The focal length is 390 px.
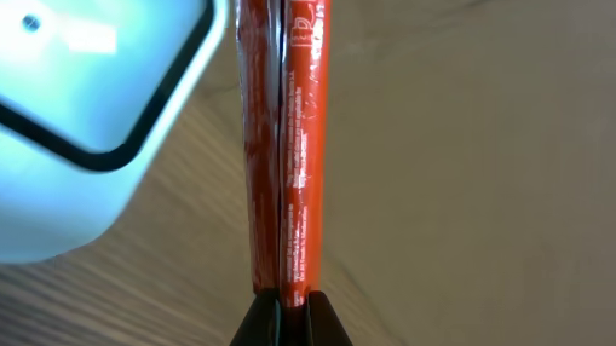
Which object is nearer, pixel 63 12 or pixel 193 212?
pixel 63 12

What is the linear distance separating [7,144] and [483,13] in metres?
0.205

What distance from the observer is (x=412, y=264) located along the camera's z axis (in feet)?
1.272

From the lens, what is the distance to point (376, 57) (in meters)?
0.225

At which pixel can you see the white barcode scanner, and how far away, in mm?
[47, 108], 108 mm

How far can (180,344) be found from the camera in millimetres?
217

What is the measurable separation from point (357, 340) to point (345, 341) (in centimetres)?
37.6

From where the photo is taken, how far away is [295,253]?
0.084m

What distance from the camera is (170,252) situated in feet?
0.722

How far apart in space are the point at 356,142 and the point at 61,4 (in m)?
0.201

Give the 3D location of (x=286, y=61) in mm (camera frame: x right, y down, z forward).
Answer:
(-4, -23, 79)

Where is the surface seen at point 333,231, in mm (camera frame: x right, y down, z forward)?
(24, 55, 371)

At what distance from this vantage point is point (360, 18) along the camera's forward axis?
210 mm

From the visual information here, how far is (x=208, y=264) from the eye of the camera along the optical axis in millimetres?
245

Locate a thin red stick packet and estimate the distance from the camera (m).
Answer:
(282, 132), 0.082 m

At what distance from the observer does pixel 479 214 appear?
0.310 meters

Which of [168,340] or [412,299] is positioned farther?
[412,299]

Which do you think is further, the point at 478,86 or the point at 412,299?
the point at 412,299

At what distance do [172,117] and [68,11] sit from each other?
4.5 centimetres
